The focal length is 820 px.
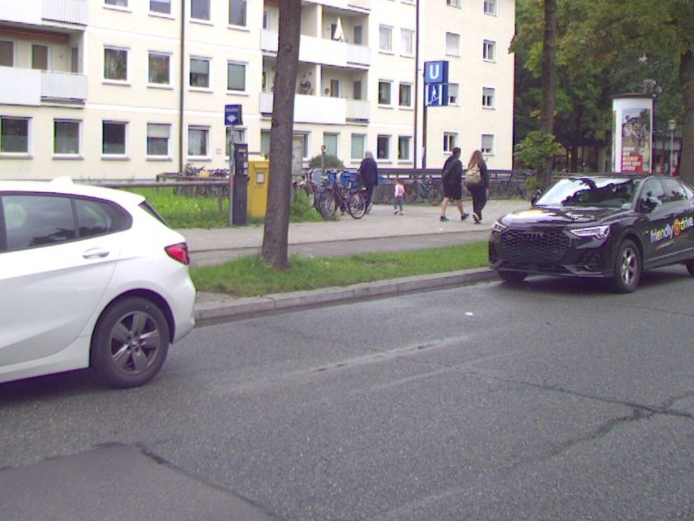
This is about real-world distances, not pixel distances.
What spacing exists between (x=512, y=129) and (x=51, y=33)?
3345 centimetres

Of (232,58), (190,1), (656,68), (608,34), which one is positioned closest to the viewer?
(608,34)

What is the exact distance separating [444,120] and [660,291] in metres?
39.0

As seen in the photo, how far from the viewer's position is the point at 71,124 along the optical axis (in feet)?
104

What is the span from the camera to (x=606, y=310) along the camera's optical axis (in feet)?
31.2

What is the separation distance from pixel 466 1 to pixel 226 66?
65.9ft

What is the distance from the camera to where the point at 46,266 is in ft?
17.1

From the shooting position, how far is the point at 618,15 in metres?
21.2

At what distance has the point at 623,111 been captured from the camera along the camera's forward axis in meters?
32.0

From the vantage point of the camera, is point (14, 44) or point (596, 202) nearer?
point (596, 202)

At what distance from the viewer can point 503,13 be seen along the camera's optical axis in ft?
175

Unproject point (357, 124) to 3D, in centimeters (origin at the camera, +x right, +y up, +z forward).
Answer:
(55, 692, 4337)

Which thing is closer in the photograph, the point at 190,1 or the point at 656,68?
the point at 190,1

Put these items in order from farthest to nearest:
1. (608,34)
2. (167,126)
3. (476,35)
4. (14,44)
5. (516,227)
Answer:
(476,35) > (167,126) > (14,44) > (608,34) > (516,227)

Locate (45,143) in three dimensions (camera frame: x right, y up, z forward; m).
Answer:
(-11.40, 4.17, 29.66)

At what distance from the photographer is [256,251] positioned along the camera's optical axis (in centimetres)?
1095

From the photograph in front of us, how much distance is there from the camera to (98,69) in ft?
102

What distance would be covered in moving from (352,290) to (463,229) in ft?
26.6

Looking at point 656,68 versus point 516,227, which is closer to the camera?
point 516,227

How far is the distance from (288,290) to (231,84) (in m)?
28.5

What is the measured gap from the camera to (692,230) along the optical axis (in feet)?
41.4

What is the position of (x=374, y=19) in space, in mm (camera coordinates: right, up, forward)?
(1496, 12523, 43643)

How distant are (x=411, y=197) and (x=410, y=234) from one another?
10.8 metres
